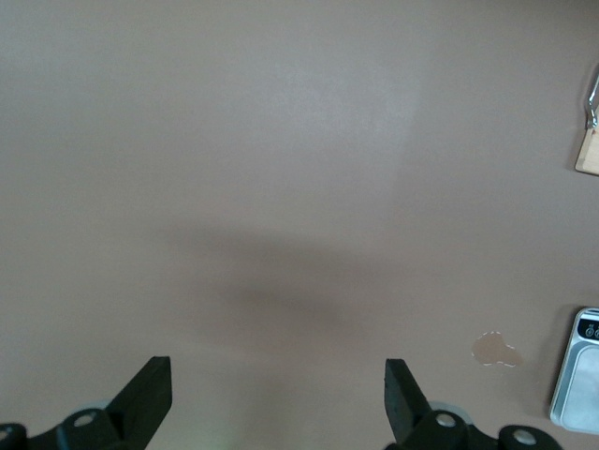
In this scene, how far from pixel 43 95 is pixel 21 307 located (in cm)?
34.1

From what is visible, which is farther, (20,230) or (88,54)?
(20,230)

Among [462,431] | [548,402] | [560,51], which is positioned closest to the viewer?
[462,431]

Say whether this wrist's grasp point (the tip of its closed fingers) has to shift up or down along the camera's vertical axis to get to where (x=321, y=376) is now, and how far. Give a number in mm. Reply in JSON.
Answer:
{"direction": "down", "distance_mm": 182}

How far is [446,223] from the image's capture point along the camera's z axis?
550mm

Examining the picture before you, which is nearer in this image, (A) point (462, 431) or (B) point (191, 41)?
(A) point (462, 431)

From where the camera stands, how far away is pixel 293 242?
1.842 feet

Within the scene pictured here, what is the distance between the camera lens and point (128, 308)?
58.9 cm

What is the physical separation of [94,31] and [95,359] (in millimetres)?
513

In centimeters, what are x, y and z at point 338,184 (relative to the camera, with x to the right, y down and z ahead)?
(5.4, -6.7, 54.3)

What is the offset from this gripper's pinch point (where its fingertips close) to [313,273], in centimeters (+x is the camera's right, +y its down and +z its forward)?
(2.7, 0.7, 40.5)

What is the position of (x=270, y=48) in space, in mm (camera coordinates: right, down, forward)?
(-46, -255, 510)

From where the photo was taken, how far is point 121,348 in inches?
23.69

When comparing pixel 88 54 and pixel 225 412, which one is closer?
pixel 88 54

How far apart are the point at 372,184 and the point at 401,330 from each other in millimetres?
240

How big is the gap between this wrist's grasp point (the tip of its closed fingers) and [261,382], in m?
0.486

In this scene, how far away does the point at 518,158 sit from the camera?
530 millimetres

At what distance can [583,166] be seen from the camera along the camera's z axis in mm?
523

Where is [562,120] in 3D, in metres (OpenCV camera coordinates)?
(0.374, -0.156, 0.518)

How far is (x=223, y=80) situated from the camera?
0.520 m

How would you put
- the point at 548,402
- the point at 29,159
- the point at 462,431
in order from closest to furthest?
the point at 462,431
the point at 29,159
the point at 548,402

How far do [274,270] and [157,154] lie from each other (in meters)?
0.249

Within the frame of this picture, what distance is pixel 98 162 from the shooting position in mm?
547

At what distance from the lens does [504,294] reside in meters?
0.567

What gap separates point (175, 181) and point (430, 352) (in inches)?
19.16

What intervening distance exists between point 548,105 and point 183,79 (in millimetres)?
526

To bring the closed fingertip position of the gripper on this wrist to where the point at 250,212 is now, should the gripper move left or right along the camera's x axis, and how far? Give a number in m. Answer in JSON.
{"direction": "left", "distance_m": 0.069}
